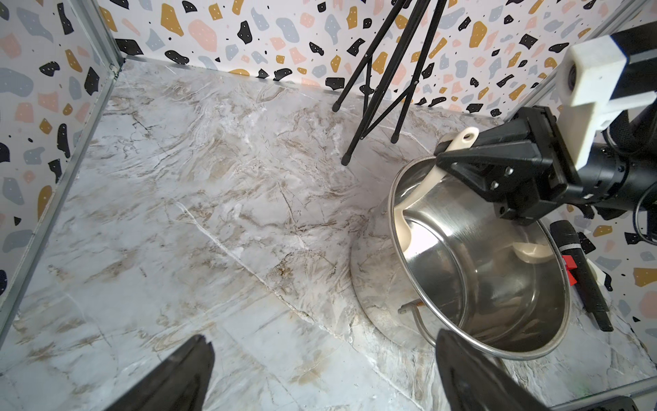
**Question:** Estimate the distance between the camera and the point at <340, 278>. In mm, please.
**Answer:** 402 mm

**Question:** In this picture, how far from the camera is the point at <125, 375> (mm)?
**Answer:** 281 mm

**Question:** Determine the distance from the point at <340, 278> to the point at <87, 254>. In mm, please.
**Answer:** 375 mm

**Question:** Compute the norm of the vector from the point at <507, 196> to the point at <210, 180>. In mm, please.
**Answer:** 440 mm

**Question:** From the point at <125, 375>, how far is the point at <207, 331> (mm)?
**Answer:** 95 mm

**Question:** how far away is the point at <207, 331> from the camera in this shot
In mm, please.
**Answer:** 321 mm

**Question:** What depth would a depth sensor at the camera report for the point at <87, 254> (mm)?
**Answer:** 326 mm

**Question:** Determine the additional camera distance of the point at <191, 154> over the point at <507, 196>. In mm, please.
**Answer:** 201 mm

